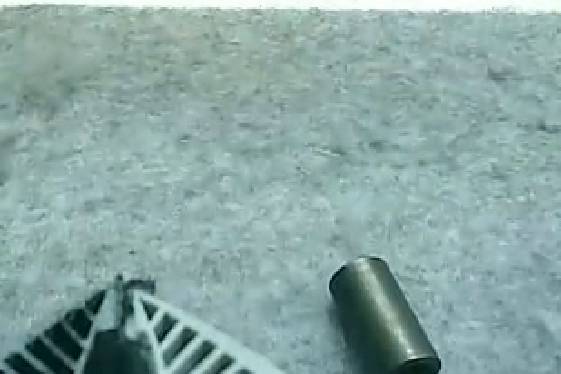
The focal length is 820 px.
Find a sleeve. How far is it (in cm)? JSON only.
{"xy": [387, 324], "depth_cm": 21.6}
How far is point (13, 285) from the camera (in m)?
0.25
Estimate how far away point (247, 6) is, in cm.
34.9
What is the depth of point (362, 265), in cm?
23.0
